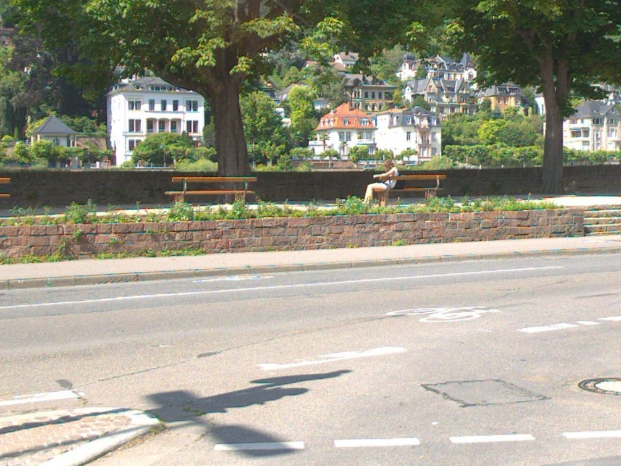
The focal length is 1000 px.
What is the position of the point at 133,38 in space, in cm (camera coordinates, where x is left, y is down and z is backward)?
(456, -481, -2621)

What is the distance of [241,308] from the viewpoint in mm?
11849

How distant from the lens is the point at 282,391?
7421 millimetres

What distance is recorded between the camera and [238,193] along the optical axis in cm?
2339

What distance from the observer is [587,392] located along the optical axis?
279 inches

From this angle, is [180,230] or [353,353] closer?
[353,353]

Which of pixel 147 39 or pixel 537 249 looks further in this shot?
pixel 147 39

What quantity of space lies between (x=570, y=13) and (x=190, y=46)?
619 inches

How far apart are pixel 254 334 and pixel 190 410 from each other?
3.05 metres

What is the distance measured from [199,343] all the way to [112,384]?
6.03ft

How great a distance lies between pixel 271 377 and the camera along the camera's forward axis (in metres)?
7.99

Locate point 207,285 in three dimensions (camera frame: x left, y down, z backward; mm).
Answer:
(1492, 730, -14809)

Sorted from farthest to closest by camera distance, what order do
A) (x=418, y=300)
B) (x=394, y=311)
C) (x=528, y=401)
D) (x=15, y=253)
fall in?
(x=15, y=253) → (x=418, y=300) → (x=394, y=311) → (x=528, y=401)

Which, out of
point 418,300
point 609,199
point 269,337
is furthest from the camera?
point 609,199

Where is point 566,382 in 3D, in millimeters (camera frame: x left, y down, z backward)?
(-1991, 1109, -7664)

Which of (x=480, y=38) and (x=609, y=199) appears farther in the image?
(x=480, y=38)

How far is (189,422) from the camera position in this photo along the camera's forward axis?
262 inches

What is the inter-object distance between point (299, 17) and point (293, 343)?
17.5 meters

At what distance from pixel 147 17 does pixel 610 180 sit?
60.7 ft

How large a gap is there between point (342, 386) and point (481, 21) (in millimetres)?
28608

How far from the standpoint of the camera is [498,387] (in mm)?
7429

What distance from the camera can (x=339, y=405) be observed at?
692 centimetres

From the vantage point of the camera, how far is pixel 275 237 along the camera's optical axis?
21.2 metres
